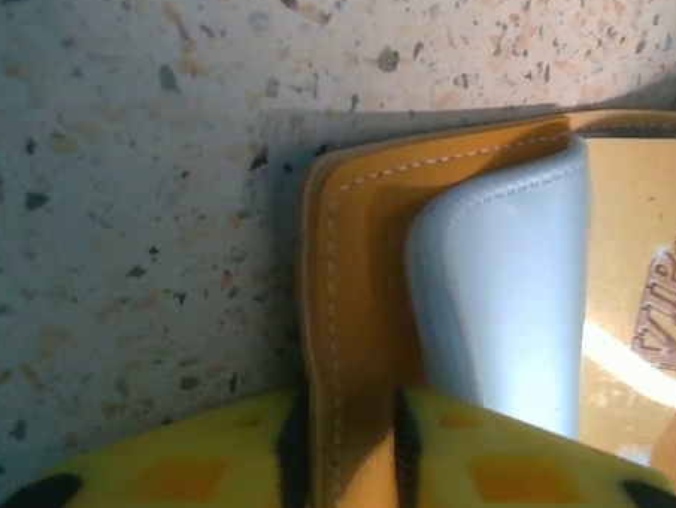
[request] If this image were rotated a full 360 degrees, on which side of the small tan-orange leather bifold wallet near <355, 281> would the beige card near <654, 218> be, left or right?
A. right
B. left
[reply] A.
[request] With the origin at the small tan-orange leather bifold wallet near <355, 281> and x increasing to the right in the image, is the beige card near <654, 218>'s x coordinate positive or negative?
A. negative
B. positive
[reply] B.
